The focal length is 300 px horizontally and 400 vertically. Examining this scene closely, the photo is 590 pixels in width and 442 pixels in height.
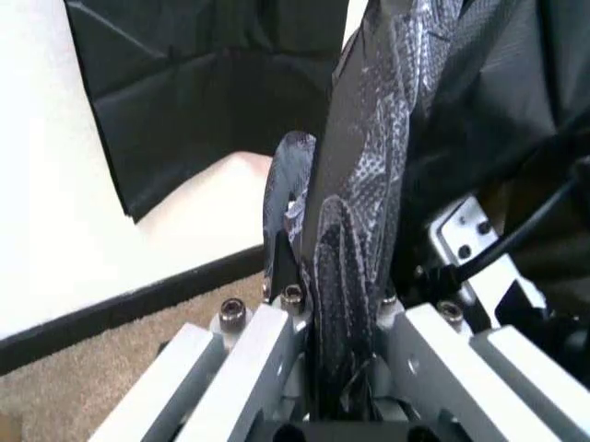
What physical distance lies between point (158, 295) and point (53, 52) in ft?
1.013

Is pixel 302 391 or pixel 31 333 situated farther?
pixel 31 333

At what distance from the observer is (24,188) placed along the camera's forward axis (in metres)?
0.333

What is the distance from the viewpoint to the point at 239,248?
0.554 m

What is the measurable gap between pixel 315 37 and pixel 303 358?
331 mm

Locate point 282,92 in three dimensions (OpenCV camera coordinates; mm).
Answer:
(-13, -127, 389)

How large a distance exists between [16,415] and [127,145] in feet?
1.149

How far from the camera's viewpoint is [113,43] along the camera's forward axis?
26.2cm

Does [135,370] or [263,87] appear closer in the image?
[263,87]

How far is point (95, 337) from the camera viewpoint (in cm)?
48.4

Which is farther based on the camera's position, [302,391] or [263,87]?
[263,87]

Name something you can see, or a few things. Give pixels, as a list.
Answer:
- bag (369, 166)

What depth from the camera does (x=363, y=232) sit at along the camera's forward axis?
81mm

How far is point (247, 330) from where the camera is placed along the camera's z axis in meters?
0.078

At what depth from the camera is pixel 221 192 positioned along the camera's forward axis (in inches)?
18.51

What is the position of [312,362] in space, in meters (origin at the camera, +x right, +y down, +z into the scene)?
(0.006, 0.034, 0.096)

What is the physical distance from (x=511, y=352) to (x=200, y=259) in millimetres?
500

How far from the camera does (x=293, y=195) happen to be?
14.4cm
